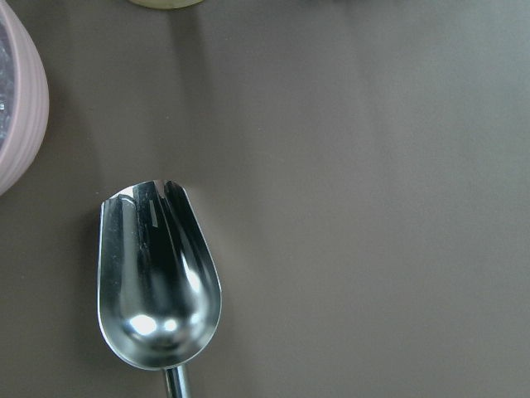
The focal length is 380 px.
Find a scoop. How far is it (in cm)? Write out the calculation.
Pixel: (157, 281)
Endpoints: (159, 181), (159, 370)
Span in pixels = 370 - 181 = 189 px
Real span ≈ 14.9 cm
Distance = focal length · real span / span in pixels = 380 · 14.9 / 189 = 30.0 cm
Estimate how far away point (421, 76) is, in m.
0.33
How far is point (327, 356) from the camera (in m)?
0.34
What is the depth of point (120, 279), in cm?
30.9
